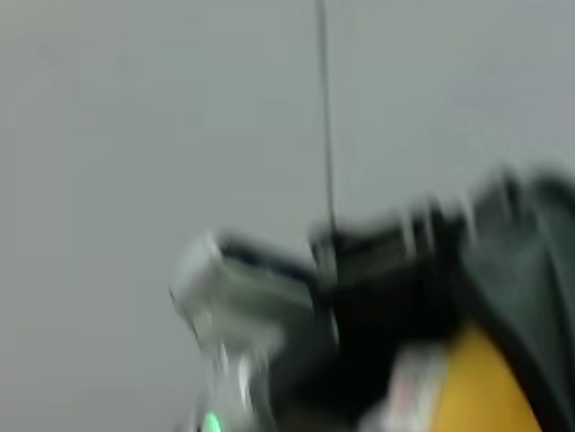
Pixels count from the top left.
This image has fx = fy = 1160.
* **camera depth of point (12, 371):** 77.2 centimetres
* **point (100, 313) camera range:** 79.0 centimetres
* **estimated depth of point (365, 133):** 85.7 centimetres
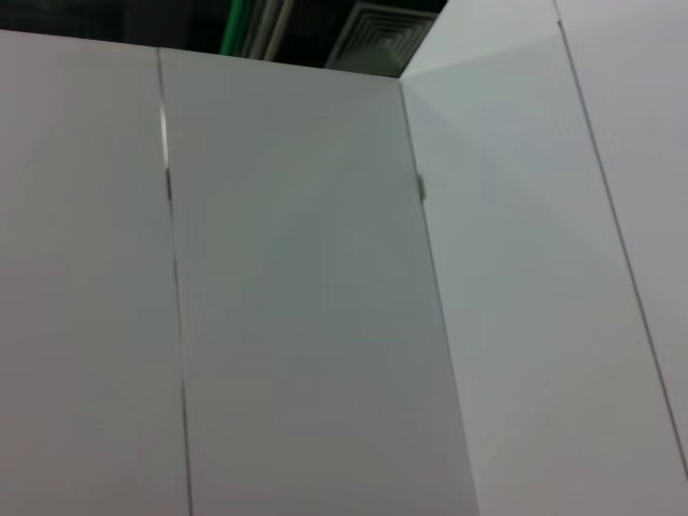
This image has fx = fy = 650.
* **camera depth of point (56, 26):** 328.8 centimetres
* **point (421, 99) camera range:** 107.2 centimetres
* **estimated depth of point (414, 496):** 90.5 centimetres
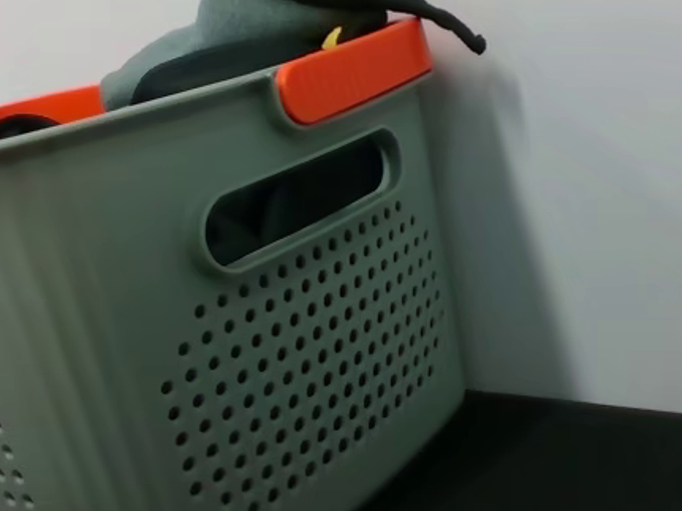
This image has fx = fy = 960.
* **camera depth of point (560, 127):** 43.9 centimetres
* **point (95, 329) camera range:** 32.6 centimetres
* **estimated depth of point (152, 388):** 34.1 centimetres
